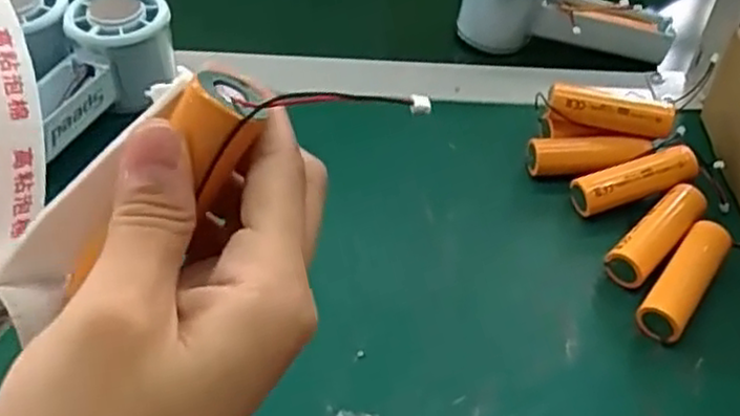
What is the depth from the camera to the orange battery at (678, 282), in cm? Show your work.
Edges: (716, 223), (651, 338)
Actual size parallel to the image plane ≈ 6.8 cm
Apparent size = √((716 - 651)² + (338 - 223)²) = 132 px
Focal length ≈ 750 px
Distance from the camera = focal length × actual size / apparent size = 750 × 6.8 / 132 = 38.6 cm
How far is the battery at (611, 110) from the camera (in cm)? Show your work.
Edges: (546, 96), (674, 124)
Actual size parallel to the image plane ≈ 7.7 cm
Apparent size = √((674 - 546)² + (124 - 96)²) = 131 px
Distance from the camera = focal length × actual size / apparent size = 750 × 7.7 / 131 = 44.1 cm
